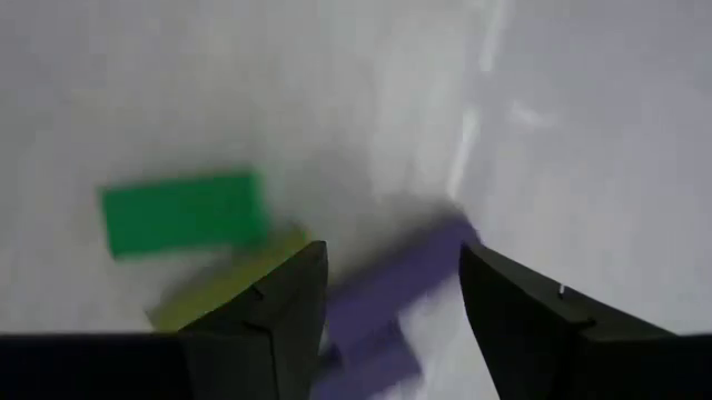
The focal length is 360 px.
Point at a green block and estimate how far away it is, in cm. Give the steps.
Location: (198, 211)
Edge pixels: (106, 224), (261, 206)
Size in the image = sqrt((261 - 106)^2 + (224 - 206)^2) = 156 px
Real size: about 6.1 cm
Depth = focal length * real size / size in the image = 360 * 6.1 / 156 = 14.1 cm
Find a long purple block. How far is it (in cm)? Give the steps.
Location: (404, 276)
Edge pixels: (328, 331), (473, 229)
Size in the image = sqrt((473 - 328)^2 + (331 - 229)^2) = 177 px
Real size: about 7.4 cm
Depth = focal length * real size / size in the image = 360 * 7.4 / 177 = 15.1 cm
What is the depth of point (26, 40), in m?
0.151
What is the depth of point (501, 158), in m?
0.165
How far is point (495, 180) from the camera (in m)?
0.166
